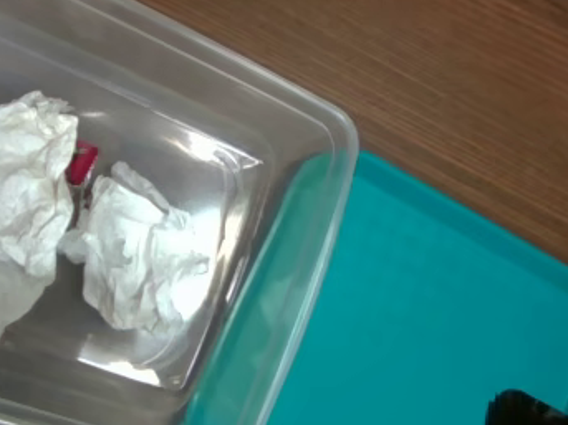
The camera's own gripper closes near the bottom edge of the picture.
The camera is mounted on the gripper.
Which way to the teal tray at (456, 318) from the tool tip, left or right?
The teal tray? right.
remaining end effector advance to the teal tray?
About 257 mm.
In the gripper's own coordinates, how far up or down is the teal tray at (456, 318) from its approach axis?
It's 169 mm down in the gripper's frame.
